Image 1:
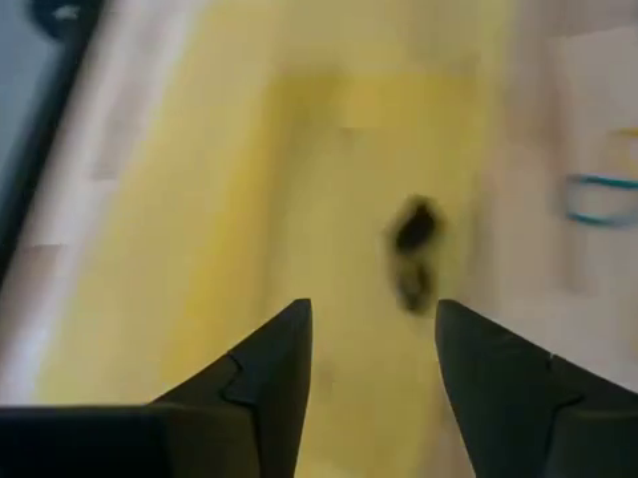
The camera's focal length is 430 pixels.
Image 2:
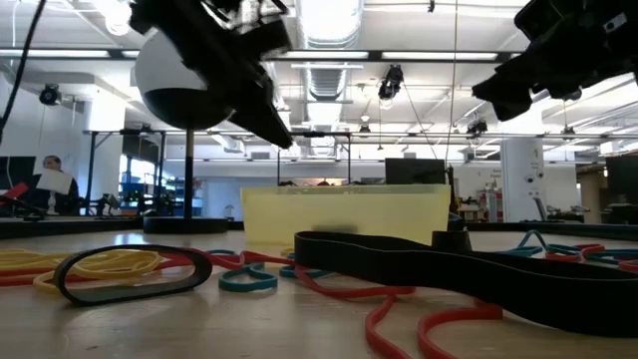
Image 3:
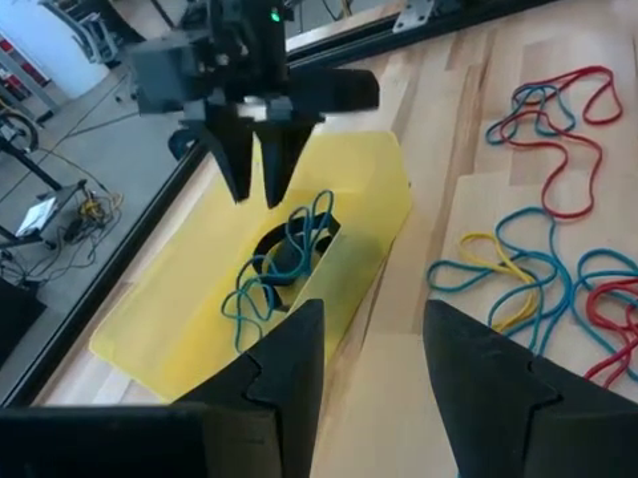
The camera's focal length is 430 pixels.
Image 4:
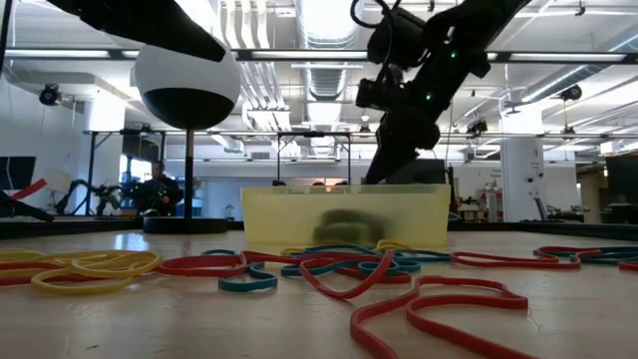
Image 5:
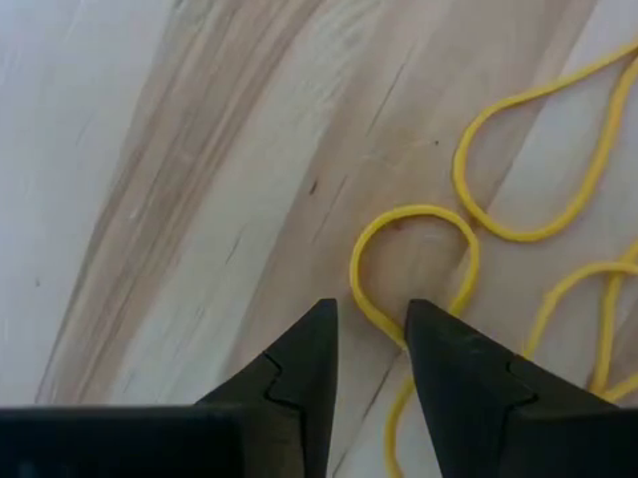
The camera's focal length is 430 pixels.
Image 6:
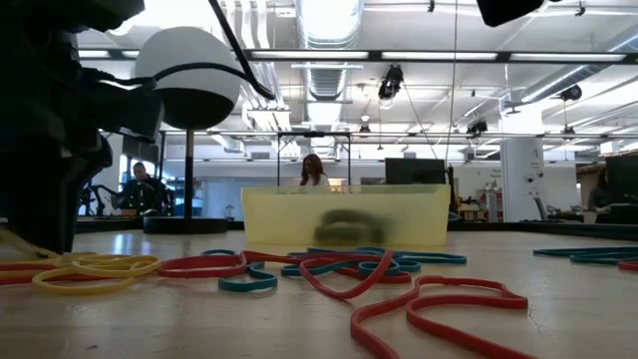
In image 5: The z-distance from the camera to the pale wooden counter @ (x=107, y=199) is 11 centimeters.
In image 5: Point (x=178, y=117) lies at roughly 10 centimeters from the camera.
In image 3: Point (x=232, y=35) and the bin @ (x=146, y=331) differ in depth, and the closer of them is point (x=232, y=35).
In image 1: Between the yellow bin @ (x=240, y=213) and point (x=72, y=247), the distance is 15 centimeters.
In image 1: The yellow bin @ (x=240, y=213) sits 29 centimeters from the camera.
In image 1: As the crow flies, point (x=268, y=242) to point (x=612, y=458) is 24 centimeters.
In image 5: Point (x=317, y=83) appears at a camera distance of 10 centimeters.
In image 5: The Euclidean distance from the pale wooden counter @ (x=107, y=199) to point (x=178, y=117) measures 3 centimeters.
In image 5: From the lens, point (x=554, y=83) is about 9 centimeters away.
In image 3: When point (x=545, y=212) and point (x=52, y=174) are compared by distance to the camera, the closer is point (x=545, y=212).
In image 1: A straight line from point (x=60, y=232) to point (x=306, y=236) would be 22 centimeters long.
